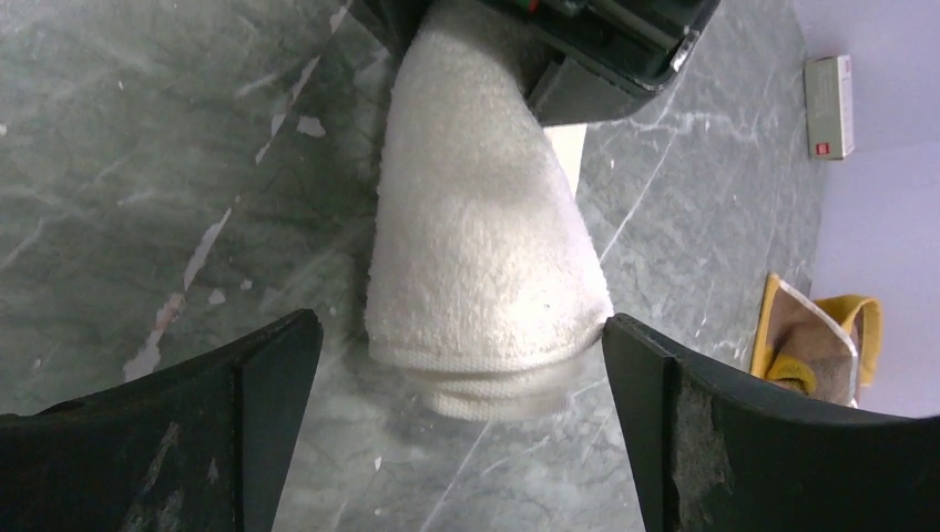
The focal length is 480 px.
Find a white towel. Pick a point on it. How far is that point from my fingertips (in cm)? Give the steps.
Where the fingertips would meet: pixel (460, 324), depth ≈ 14.9 cm
White towel: pixel (488, 307), depth ≈ 13.1 cm
Forward = object depth − fingertip depth = 13.1 − 14.9 = -1.8 cm
Right of the fingertips ≈ 0.8 cm
Down from the fingertips ≈ -0.7 cm
Total distance = √(forward² + right² + down²) = √((-1.8)² + 0.8² + (-0.7)²) = 2.1 cm
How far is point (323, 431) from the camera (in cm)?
15.8
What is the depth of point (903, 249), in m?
0.58
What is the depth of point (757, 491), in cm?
6.6
